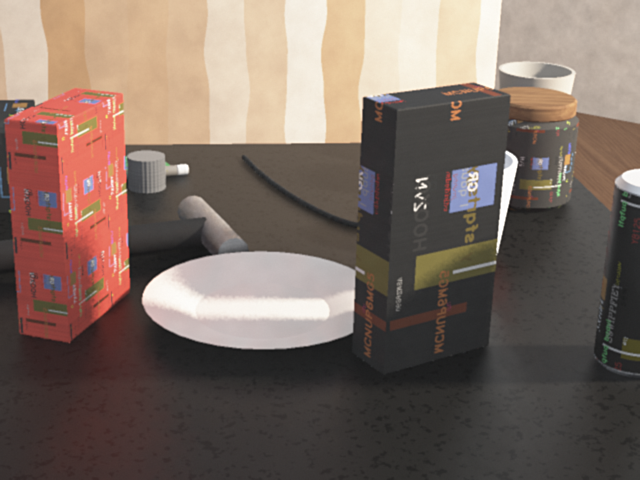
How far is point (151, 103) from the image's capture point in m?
1.493

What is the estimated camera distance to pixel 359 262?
2.579 feet

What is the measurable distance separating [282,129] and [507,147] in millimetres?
502

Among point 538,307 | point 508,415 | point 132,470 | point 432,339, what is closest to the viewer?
point 132,470

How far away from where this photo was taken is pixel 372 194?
75.8 cm

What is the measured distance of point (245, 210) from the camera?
1.082 metres

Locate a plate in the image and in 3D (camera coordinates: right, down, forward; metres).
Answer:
[255, 300], at (-0.049, 0.046, 0.884)

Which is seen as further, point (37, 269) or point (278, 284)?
point (278, 284)

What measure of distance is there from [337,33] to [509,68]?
0.345 metres

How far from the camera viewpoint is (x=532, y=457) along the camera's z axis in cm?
69.3

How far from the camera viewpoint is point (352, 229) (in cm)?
104.3

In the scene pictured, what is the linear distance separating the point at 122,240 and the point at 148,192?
0.250 m

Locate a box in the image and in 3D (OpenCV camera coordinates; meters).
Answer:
[68,211], at (-0.170, -0.019, 0.790)

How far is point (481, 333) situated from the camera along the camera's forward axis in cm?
82.3

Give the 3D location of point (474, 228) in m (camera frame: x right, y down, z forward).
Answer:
(0.104, -0.008, 0.786)

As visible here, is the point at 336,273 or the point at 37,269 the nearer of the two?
the point at 37,269

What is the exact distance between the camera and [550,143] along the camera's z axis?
107.1 centimetres

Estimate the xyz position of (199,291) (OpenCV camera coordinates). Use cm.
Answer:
(-9.2, 3.9, 89.1)

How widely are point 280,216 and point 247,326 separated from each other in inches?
9.61
